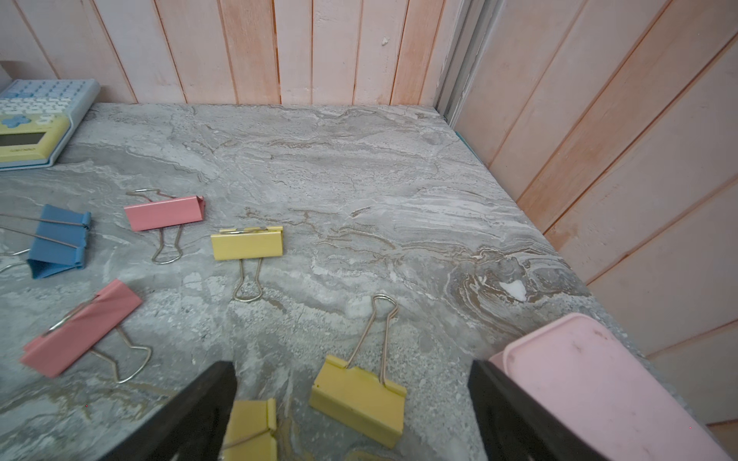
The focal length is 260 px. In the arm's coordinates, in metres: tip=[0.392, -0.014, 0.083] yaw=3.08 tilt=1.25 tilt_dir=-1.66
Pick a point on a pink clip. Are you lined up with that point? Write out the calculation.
Pink clip: pixel (70, 338)
Spot straight below the gripper: (345, 415)
Offset right in the picture ≈ -0.156 m
Offset up in the picture ≈ 0.028 m
Picture right, in the arm's axes = (cos(yaw), sin(yaw)) = (cos(3.08), sin(3.08)) = (-0.998, 0.062)
Picture up, in the arm's axes = (-sin(yaw), cos(yaw)) = (-0.062, -0.998)
Move = offset right × picture right + offset up × picture up = -0.156 × (-0.998, 0.062) + 0.028 × (-0.062, -0.998) = (0.154, -0.038) m
Goal = tip + move = (0.392, -0.014) + (0.154, -0.038) = (0.546, -0.052) m
Length of the move = √(0.154² + (-0.038)²) = 0.159 m
Lined up (within 0.02 m)? 0.159 ≥ 0.02, so no
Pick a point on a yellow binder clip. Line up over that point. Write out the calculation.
Yellow binder clip: pixel (359, 399)
Spot straight below the gripper: (345, 415)
Offset right in the picture ≈ 0.008 m
Offset up in the picture ≈ 0.007 m
Picture right, in the arm's axes = (cos(yaw), sin(yaw)) = (cos(3.08), sin(3.08)) = (-0.998, 0.062)
Picture up, in the arm's axes = (-sin(yaw), cos(yaw)) = (-0.062, -0.998)
Move = offset right × picture right + offset up × picture up = 0.008 × (-0.998, 0.062) + 0.007 × (-0.062, -0.998) = (-0.008, -0.006) m
Goal = tip + move = (0.392, -0.014) + (-0.008, -0.006) = (0.384, -0.020) m
Length of the move = √((-0.008)² + (-0.006)²) = 0.010 m
Lined up before moving (within 0.02 m)? 0.010 < 0.02, so yes
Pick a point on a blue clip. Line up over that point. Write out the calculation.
Blue clip: pixel (52, 256)
Spot straight below the gripper: (345, 415)
Offset right in the picture ≈ -0.204 m
Offset up in the picture ≈ 0.078 m
Picture right, in the arm's axes = (cos(yaw), sin(yaw)) = (cos(3.08), sin(3.08)) = (-0.998, 0.062)
Picture up, in the arm's axes = (-sin(yaw), cos(yaw)) = (-0.062, -0.998)
Move = offset right × picture right + offset up × picture up = -0.204 × (-0.998, 0.062) + 0.078 × (-0.062, -0.998) = (0.199, -0.090) m
Goal = tip + move = (0.392, -0.014) + (0.199, -0.090) = (0.591, -0.104) m
Length of the move = √(0.199² + (-0.090)²) = 0.218 m
Lined up before moving (within 0.02 m)? 0.218 ≥ 0.02, so no
